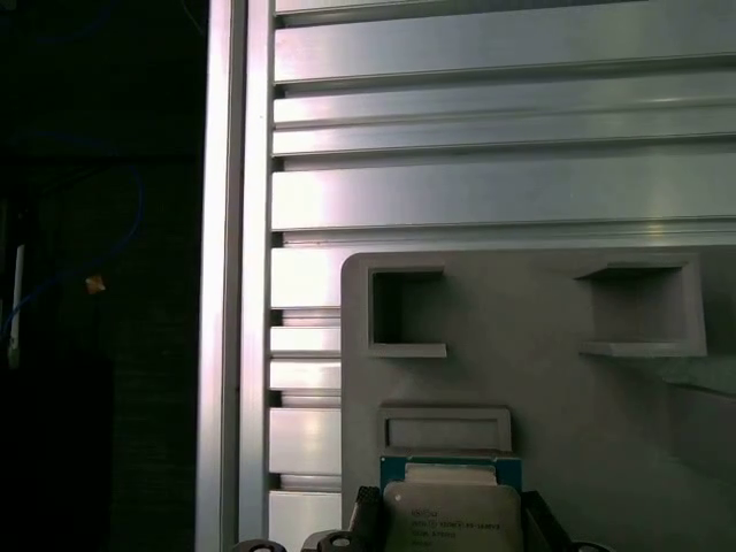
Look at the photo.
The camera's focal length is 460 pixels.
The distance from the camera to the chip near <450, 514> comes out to 5.4 inches.
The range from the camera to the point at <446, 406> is 8.3 inches.
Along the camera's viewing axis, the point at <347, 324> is 8.4 inches out.
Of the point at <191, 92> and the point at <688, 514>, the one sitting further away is the point at <191, 92>.
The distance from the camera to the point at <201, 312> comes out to 8.8 inches.
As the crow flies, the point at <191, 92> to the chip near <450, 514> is 51.3 inches.
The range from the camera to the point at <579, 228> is 8.5 inches.
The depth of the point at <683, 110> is 8.5 inches.
